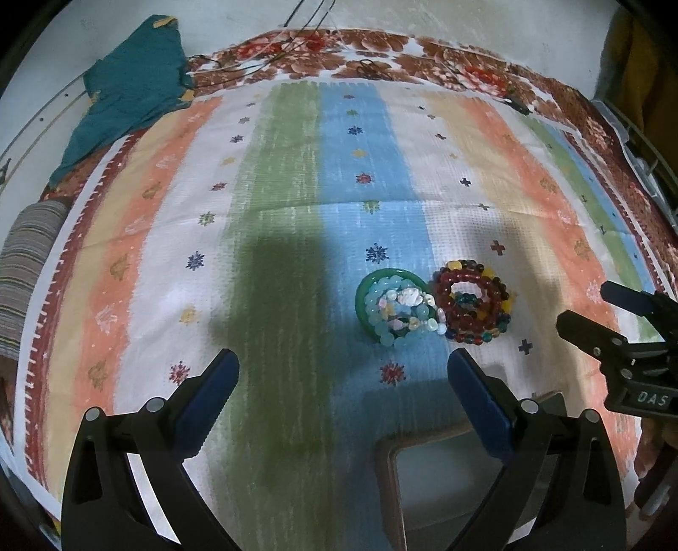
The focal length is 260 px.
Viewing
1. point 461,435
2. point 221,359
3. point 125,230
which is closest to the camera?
point 221,359

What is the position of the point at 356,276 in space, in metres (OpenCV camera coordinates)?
(0.012, -0.004, 0.243)

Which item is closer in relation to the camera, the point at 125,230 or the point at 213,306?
the point at 213,306

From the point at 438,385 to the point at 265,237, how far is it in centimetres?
21.8

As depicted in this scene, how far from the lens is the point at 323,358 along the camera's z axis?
205mm

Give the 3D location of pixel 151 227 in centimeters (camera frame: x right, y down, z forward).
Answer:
(-24.5, -6.7, 26.3)

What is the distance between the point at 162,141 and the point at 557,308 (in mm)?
681

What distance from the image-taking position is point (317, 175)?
0.306 meters

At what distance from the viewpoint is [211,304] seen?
0.727 ft

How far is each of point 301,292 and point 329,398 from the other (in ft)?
0.316

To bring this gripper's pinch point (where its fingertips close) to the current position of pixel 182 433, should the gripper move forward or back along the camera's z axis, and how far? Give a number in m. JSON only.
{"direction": "back", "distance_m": 0.073}

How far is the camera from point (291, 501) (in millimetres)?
143

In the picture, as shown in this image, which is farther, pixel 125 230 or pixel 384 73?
pixel 384 73

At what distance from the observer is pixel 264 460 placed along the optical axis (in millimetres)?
160

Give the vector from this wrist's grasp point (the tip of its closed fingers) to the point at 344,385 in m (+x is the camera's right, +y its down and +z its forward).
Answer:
(0.001, 0.049, 0.066)

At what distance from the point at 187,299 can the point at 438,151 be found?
38.2 centimetres

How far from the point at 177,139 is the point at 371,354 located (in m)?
0.481

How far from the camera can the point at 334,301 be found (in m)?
0.230

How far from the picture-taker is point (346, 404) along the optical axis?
0.618 ft

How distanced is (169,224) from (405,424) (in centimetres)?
33.2

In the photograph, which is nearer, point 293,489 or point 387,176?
point 293,489

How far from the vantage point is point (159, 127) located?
0.382 m

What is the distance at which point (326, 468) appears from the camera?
160mm

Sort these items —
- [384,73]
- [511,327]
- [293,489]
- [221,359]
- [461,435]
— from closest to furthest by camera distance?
[221,359] < [461,435] < [293,489] < [511,327] < [384,73]

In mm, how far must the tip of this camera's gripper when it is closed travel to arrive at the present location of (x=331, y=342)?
85

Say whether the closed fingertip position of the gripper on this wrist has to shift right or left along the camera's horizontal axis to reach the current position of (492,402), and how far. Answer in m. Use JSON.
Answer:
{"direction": "right", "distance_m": 0.049}

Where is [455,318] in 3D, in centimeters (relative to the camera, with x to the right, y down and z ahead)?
(10.0, 3.4, 21.8)
